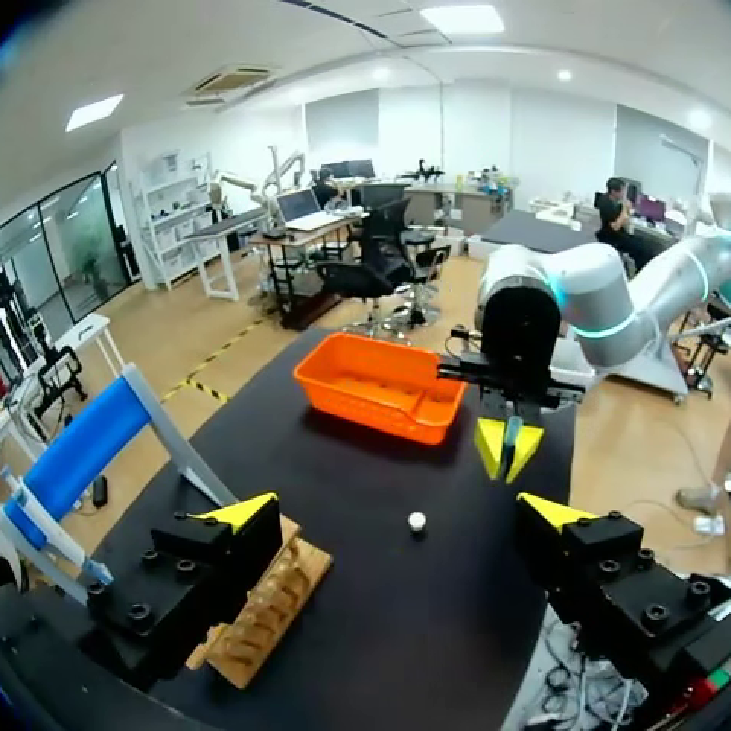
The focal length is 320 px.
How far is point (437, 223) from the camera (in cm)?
362.9
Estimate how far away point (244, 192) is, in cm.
412.3
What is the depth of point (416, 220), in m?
3.703
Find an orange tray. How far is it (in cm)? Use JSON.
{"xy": [376, 384], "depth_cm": 66.7}
